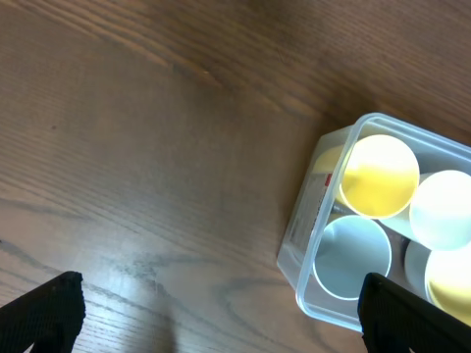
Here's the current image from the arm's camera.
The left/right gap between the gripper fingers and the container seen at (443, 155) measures 21.3 centimetres to the right.
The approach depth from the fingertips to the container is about 20.7 centimetres.
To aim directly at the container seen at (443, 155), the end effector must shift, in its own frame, down.
